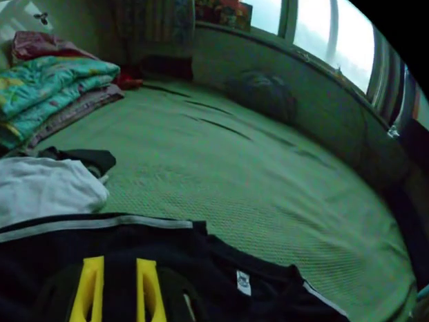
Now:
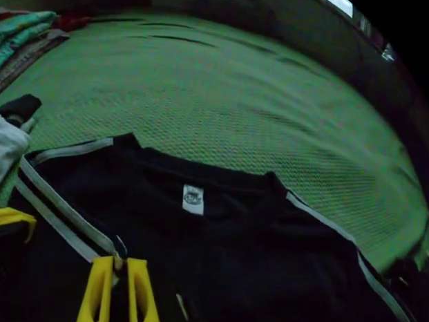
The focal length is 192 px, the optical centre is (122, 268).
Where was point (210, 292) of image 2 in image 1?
out of view
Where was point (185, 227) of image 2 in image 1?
[238, 304]
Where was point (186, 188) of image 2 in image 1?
[238, 273]
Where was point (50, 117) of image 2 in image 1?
[123, 180]
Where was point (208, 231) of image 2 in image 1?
[251, 308]
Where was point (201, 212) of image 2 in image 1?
[249, 293]
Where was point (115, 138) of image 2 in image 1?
[193, 223]
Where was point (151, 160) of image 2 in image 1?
[216, 247]
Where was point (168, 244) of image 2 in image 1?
[226, 315]
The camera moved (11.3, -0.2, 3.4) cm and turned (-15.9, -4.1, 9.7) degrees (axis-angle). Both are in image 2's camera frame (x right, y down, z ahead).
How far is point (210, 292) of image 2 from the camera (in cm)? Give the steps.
Match in image 1: out of view, so can't triangulate
Depth: about 17.5 cm
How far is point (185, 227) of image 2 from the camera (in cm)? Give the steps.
Match in image 1: (238, 304)
Lens distortion: too large to triangulate
Depth: about 19.3 cm
